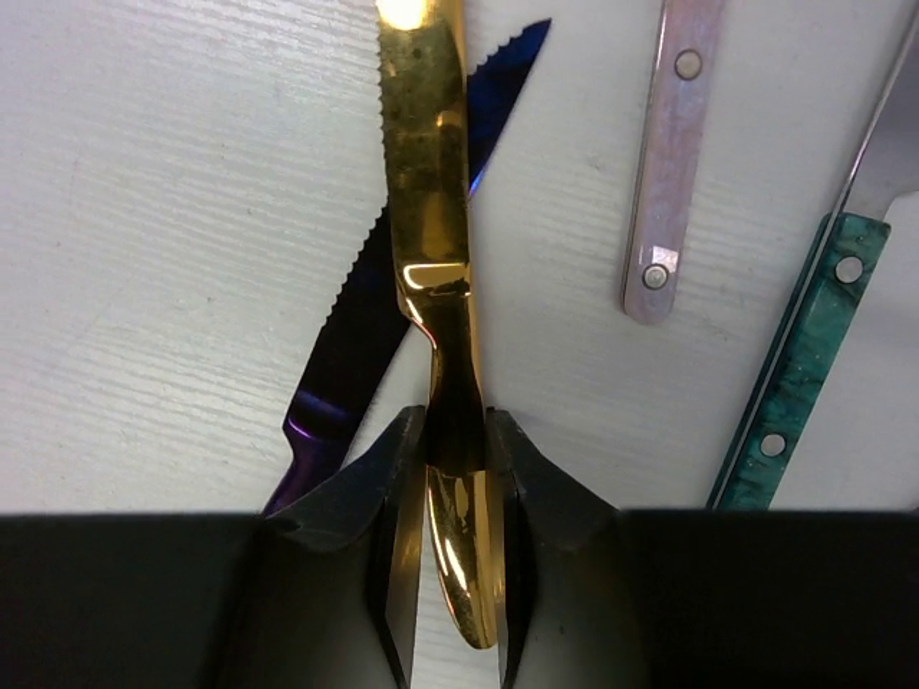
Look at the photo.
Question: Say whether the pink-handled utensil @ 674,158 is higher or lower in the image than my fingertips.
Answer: The pink-handled utensil @ 674,158 is higher in the image.

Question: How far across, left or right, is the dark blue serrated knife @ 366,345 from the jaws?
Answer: Something like 2.2 cm left.

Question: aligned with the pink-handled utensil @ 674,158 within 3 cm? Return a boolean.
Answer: False

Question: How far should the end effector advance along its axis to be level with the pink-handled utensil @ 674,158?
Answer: About 3.1 cm, forward only.

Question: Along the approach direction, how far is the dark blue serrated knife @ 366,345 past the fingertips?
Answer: Close to 1.2 cm.

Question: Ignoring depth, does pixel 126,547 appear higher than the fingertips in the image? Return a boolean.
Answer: False.

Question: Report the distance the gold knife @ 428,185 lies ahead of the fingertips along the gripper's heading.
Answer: About 2.9 cm along the axis.

